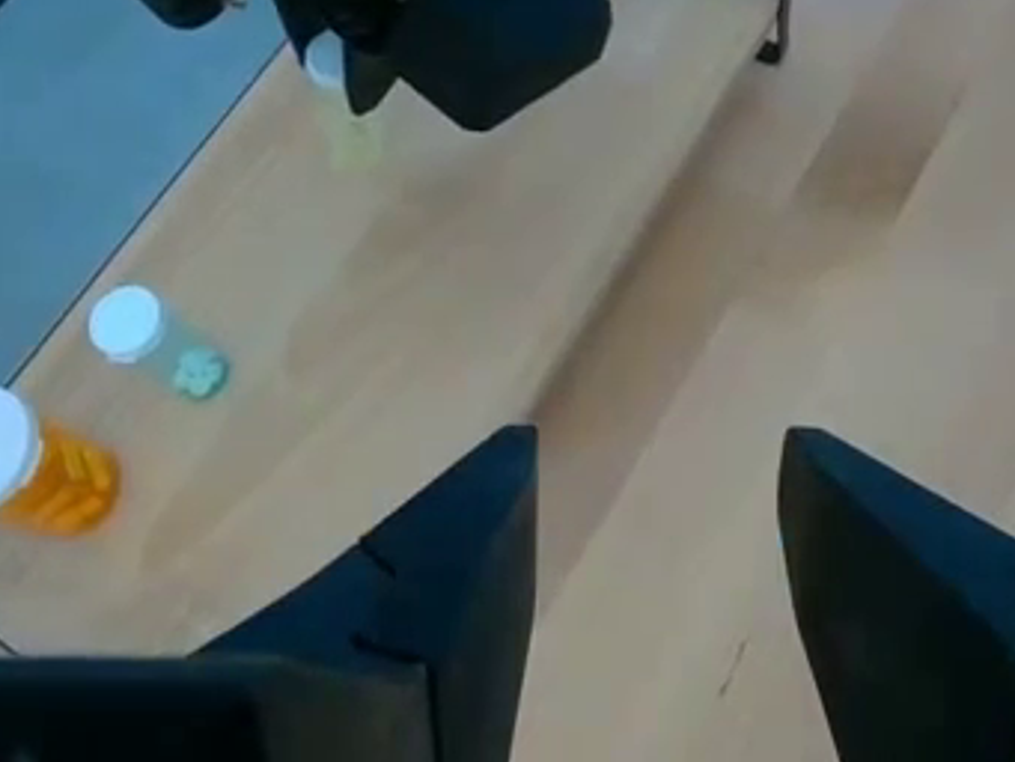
the white round cap located at (129, 311) width = 0.027 m
